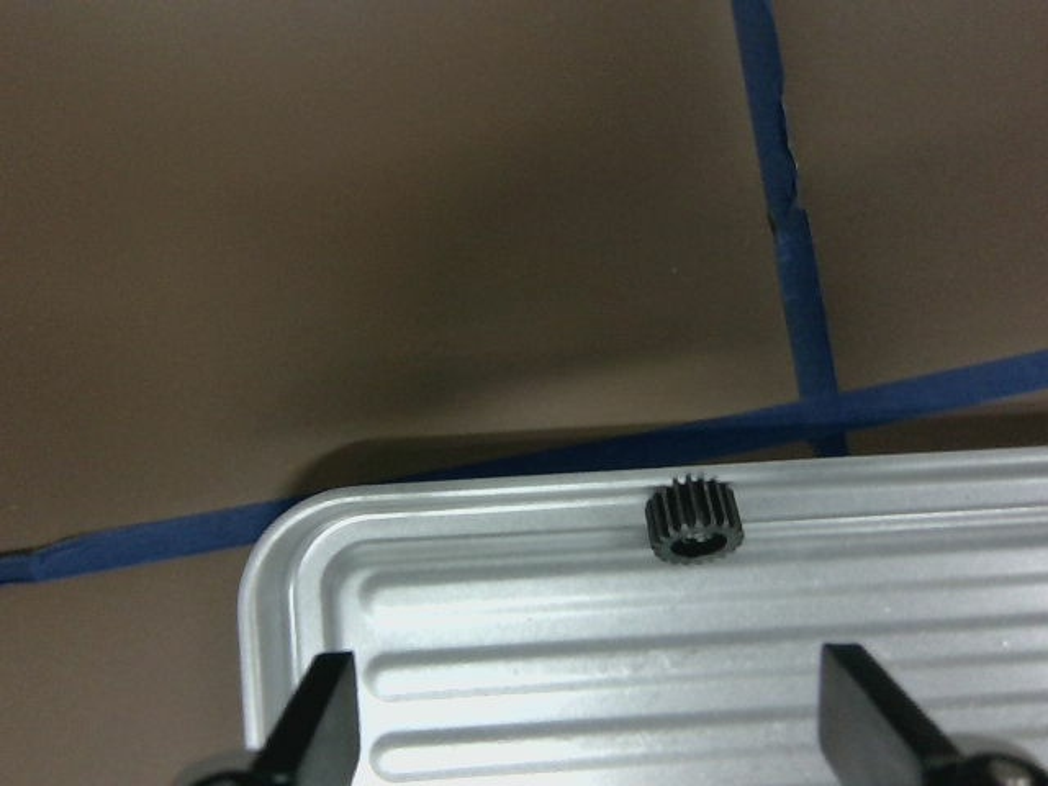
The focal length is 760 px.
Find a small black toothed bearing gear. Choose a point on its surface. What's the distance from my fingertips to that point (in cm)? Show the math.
Where the fingertips would meet: at (583, 667), depth: about 16.0 cm
Small black toothed bearing gear: at (693, 514), depth: about 17.3 cm
Ahead = object depth - fingertip depth = 17.3 - 16.0 = 1.3 cm
Right of the fingertips: about 2.6 cm
Down from the fingertips: about -3.0 cm
Distance = sqrt(ahead^2 + right^2 + down^2) = sqrt(1.3^2 + 2.6^2 + (-3.0)^2) = 4.2 cm
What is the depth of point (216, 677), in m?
0.192
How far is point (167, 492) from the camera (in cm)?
19.2
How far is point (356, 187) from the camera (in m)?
0.192
